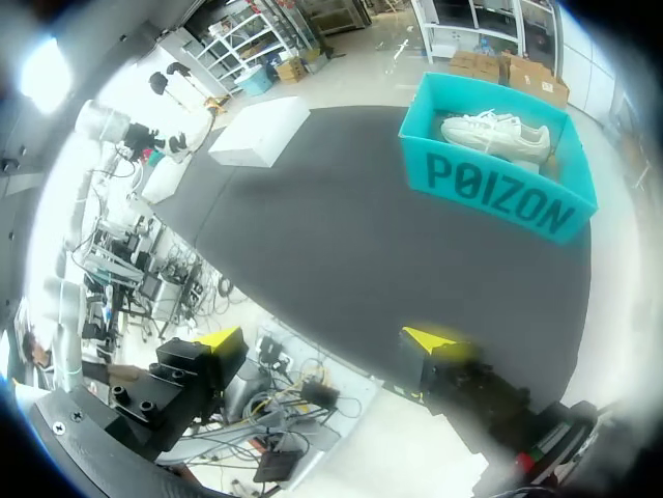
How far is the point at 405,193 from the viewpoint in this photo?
45.7cm

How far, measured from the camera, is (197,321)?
1695 millimetres

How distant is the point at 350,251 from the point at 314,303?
0.446ft

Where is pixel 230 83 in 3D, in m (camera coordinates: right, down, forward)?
(-2.180, -3.888, 3.601)

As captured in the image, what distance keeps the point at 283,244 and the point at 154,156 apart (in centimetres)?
188.6

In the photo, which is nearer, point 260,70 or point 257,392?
point 257,392

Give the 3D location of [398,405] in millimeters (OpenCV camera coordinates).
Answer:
(382, 795, 884)

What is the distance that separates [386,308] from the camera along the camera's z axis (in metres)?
0.394

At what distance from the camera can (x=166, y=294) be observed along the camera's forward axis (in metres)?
1.663

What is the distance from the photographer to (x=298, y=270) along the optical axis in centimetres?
50.6

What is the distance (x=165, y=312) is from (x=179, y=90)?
4461mm

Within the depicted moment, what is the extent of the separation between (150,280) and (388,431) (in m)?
2.272

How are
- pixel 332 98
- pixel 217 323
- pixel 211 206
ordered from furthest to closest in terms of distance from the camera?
1. pixel 332 98
2. pixel 217 323
3. pixel 211 206

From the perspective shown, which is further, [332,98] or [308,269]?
[332,98]

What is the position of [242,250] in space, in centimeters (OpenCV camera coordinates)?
(-24.0, -0.3, 61.3)

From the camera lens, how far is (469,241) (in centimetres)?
36.3

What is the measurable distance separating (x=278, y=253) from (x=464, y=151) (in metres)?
0.470

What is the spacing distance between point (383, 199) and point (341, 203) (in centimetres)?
10.4

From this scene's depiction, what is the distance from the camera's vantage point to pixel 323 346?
0.422 m

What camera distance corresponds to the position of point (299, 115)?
693 mm

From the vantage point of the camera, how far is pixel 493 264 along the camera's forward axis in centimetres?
32.8

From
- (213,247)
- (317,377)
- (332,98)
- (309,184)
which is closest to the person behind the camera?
(309,184)

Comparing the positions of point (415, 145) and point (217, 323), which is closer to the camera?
point (415, 145)
